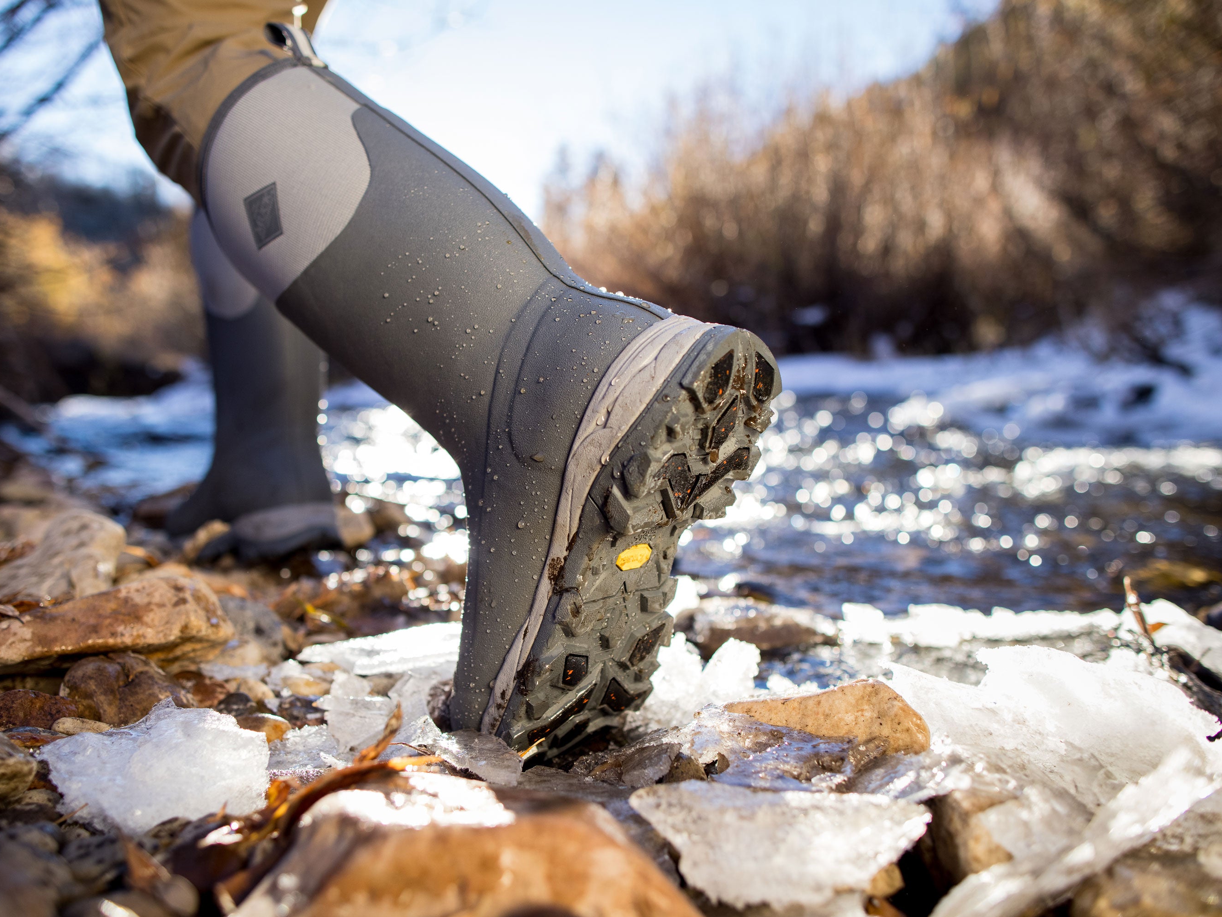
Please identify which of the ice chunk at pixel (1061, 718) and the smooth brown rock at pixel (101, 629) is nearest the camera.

the ice chunk

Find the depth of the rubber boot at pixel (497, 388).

approx. 22.0 in

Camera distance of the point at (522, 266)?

approx. 22.3 in

